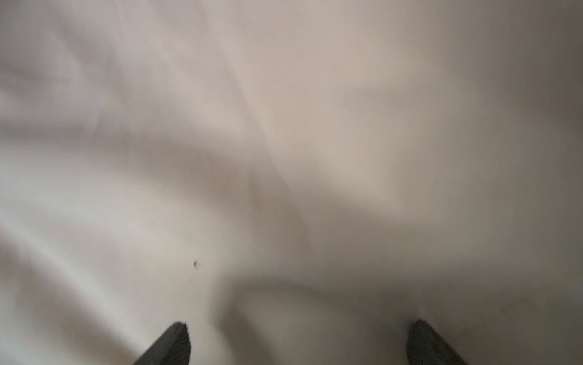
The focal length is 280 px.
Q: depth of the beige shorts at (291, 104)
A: 0.10 m.
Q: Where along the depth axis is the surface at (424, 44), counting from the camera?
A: 0.09 m.
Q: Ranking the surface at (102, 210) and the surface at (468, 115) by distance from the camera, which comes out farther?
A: The surface at (102, 210).
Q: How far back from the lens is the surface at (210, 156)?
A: 0.11 m.
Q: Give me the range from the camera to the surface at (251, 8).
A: 0.11 m.
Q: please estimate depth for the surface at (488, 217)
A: 0.09 m.
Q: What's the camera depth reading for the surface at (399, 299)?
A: 0.10 m.
